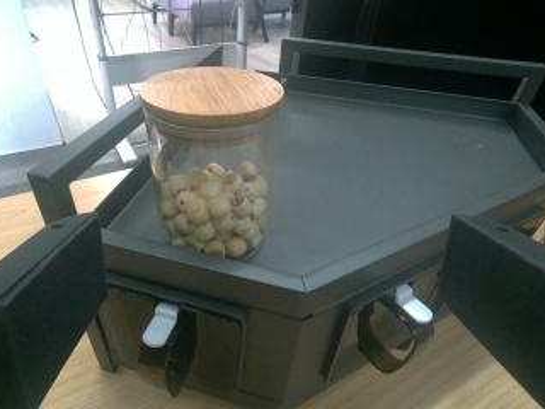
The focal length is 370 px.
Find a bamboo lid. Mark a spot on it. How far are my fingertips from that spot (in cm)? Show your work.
Where the fingertips would meet: pixel (271, 229), depth ≈ 11.4 cm
Bamboo lid: pixel (201, 97), depth ≈ 15.5 cm
Ahead = object depth − fingertip depth = 15.5 − 11.4 = 4.1 cm
Right of the fingertips ≈ -2.5 cm
Down from the fingertips ≈ -5.2 cm
Total distance = √(ahead² + right² + down²) = √(4.1² + (-2.5)² + (-5.2)²) = 7.1 cm
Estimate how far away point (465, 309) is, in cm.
9.0
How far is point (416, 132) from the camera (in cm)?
32.0
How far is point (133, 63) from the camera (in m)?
1.881
